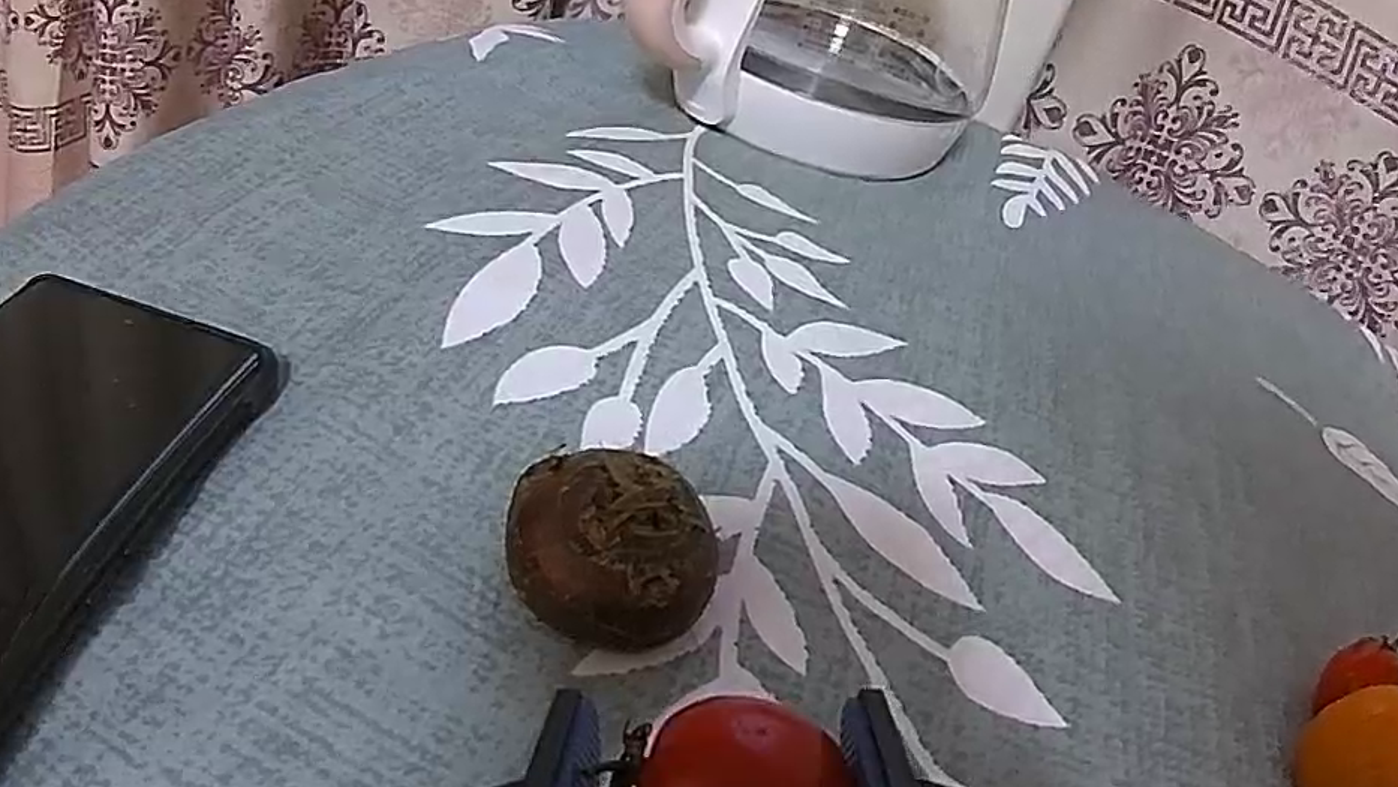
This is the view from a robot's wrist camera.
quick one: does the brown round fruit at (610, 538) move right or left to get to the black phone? left
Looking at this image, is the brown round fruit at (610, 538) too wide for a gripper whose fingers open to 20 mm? Yep
